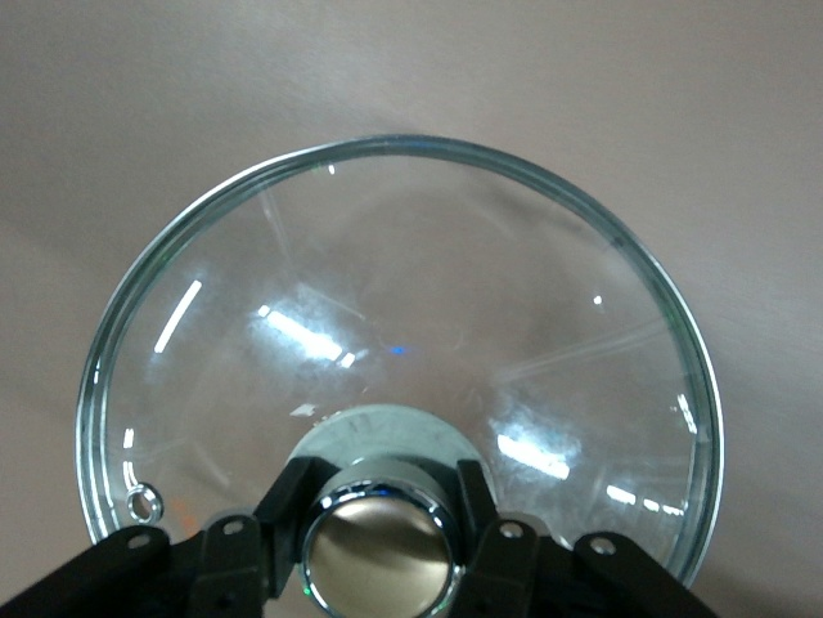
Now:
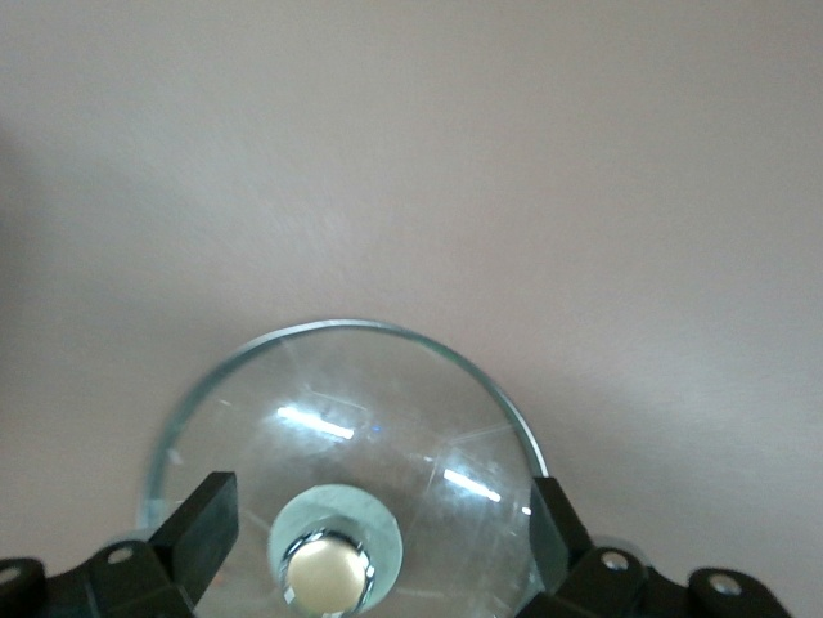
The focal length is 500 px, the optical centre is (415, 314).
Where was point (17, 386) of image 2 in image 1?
out of view
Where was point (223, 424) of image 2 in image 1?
[130, 225]
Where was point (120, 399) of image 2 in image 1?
[30, 189]
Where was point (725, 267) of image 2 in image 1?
[721, 92]
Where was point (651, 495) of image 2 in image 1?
[574, 355]
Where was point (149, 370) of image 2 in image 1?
[56, 160]
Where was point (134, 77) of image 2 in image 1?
out of view
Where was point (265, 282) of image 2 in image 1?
[171, 69]
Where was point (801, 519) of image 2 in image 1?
[741, 404]
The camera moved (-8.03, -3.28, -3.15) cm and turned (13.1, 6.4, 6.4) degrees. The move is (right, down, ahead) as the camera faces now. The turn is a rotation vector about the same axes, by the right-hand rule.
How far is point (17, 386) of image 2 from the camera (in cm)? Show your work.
In image 1: out of view, so can't triangulate
Depth ≈ 29.8 cm
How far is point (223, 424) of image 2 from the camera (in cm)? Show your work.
In image 1: (130, 225)
Lens distortion: small
Without the rotation = (130, 225) rotated by (-13.1, -6.4, -6.4) degrees = (51, 376)
Shift in x = 51 - 223 = -172 px
Pixels from centre = 51 - 415 = -364 px
Depth = (focal length * move right - pixels from centre * move ahead) / shift = (500 * (-8.03) - (-364) * (-3.15)) / (-172) = (-4015 - 1146.6) / (-172) = -5161.6 / (-172) = 30.0 cm
